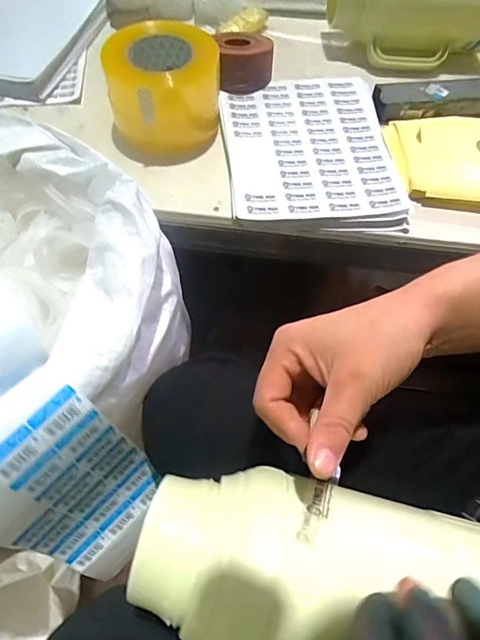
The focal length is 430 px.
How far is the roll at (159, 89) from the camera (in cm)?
55.8
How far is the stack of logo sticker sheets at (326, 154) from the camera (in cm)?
56.2
